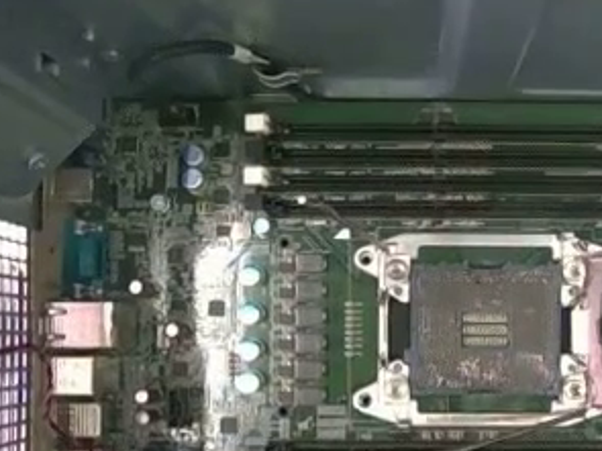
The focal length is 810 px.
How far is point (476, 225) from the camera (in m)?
0.32
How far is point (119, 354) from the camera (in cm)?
31.0
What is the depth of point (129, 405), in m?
0.32
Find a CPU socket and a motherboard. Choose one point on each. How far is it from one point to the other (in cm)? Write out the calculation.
CPU socket: at (490, 317), depth ≈ 31.9 cm
Motherboard: at (335, 313), depth ≈ 32.1 cm
Offset in the image plane ≈ 6.1 cm
Depth offset = 32.1 - 31.9 = 0.2 cm
Distance = √(offset in the image plane² + depth offset²) = √(6.1² + 0.2²) = 6.1 cm
